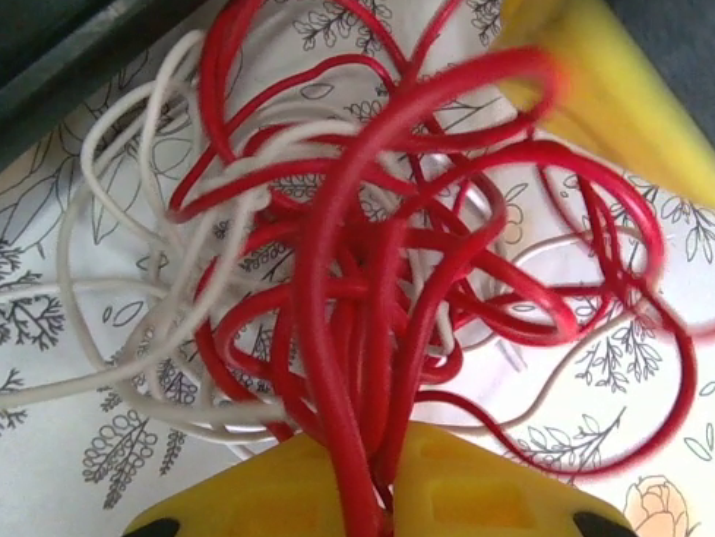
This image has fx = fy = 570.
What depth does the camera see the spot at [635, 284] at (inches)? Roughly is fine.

5 inches.

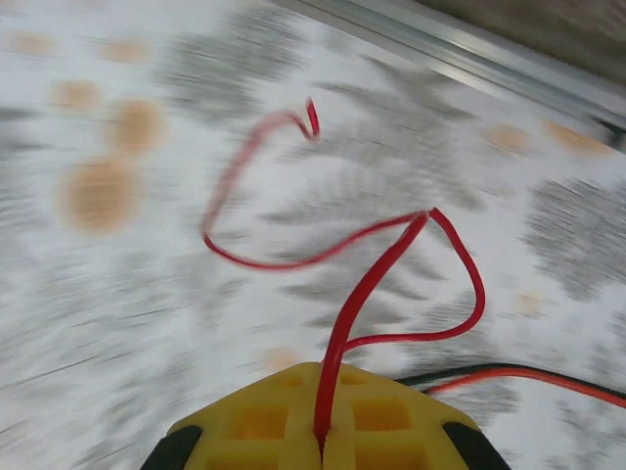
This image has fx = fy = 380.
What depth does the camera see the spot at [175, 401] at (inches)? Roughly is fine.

8 inches.

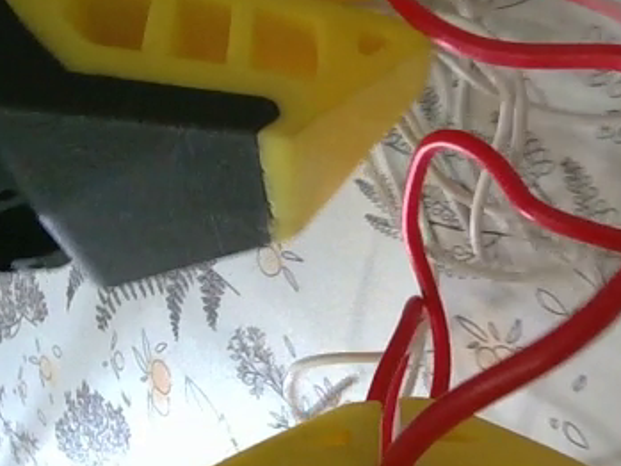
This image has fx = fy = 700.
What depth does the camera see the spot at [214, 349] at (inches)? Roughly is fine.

8 inches.

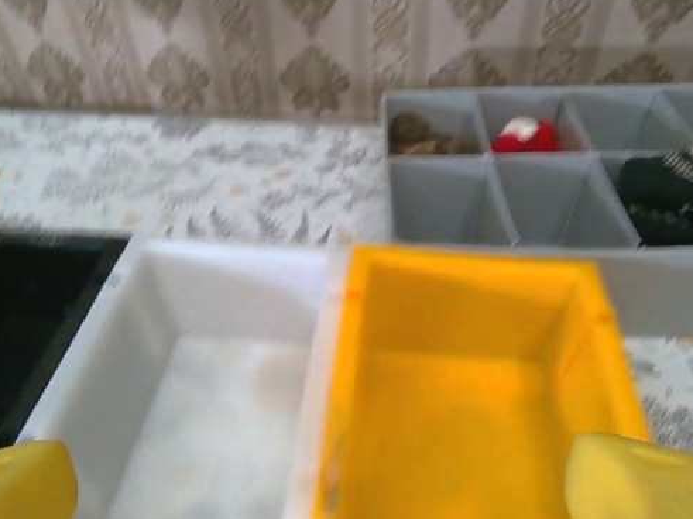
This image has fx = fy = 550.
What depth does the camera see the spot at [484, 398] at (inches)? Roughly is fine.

12 inches.

